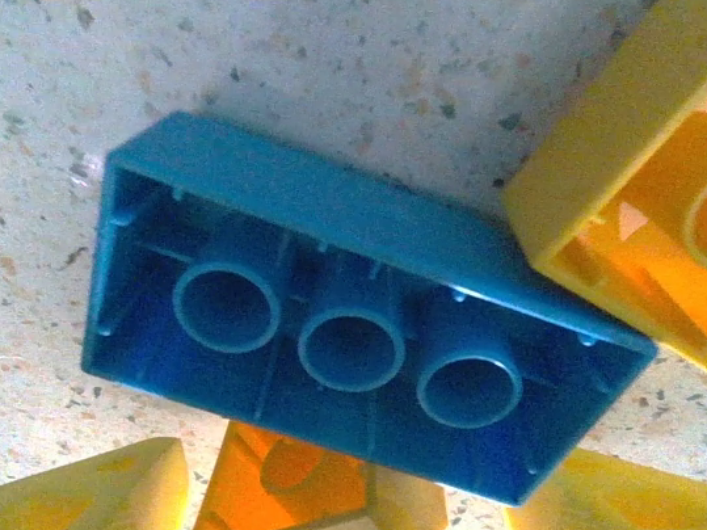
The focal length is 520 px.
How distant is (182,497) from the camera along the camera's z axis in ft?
0.30

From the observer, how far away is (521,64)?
67 millimetres

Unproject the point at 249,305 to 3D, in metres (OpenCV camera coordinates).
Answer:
(-0.014, 0.005, 0.069)

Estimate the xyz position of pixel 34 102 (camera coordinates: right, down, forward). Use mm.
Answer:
(-46, -23, 72)

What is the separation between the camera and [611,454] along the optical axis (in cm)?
10.0

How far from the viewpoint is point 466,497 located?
0.11m

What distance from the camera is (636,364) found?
6.0cm

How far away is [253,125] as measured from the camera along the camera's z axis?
0.07 m

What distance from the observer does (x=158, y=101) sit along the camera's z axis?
0.233 ft

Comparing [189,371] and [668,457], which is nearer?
[189,371]

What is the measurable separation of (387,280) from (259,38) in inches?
1.40

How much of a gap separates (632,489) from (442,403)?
3.0 cm

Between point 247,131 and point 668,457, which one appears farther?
point 668,457

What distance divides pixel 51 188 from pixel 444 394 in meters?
0.07

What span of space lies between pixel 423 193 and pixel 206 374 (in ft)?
0.13

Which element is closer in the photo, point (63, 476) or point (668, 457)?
point (63, 476)

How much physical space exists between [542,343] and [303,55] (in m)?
0.05

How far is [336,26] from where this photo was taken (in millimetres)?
66

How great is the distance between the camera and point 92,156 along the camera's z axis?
0.08 m

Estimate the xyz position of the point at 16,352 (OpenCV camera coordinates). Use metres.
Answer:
(-0.065, 0.017, 0.095)

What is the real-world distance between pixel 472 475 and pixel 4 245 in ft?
0.27
